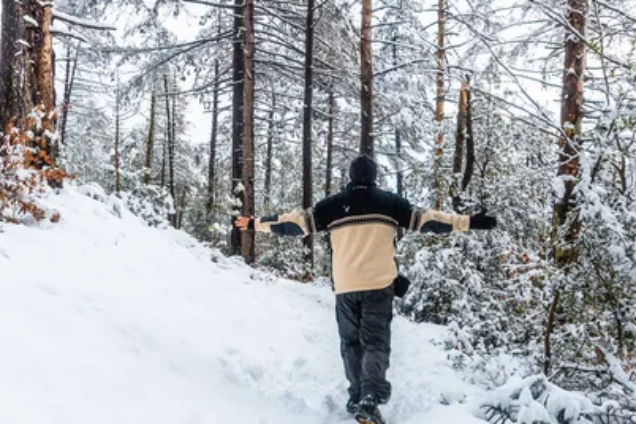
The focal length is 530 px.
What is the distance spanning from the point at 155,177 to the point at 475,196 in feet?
99.6

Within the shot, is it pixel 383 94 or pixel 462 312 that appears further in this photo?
pixel 383 94

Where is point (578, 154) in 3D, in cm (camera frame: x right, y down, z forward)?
(211, -47, 429)

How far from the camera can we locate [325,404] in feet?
15.7

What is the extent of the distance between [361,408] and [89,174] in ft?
125

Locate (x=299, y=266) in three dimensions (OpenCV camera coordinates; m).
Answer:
(-0.54, 1.65, 15.91)

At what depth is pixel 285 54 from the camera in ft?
51.7

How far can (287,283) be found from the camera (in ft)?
37.0

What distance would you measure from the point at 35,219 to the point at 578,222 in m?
5.52

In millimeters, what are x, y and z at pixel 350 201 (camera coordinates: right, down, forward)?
(290, -89, 4722)

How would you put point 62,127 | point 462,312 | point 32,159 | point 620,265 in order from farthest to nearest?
point 62,127
point 462,312
point 32,159
point 620,265

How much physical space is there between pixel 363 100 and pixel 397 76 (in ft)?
11.3

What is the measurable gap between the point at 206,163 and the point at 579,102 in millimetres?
44433

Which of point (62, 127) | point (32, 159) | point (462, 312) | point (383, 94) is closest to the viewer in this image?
point (32, 159)

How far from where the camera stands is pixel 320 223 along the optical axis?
4.87 metres

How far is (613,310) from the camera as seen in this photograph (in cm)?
435

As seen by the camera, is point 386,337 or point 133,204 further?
point 133,204

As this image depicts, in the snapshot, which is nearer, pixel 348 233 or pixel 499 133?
pixel 348 233

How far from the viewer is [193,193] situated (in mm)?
37547

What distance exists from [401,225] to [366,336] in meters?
1.02

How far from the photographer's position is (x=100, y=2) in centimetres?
1258

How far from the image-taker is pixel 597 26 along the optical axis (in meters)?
4.49

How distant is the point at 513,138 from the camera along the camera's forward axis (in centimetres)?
903
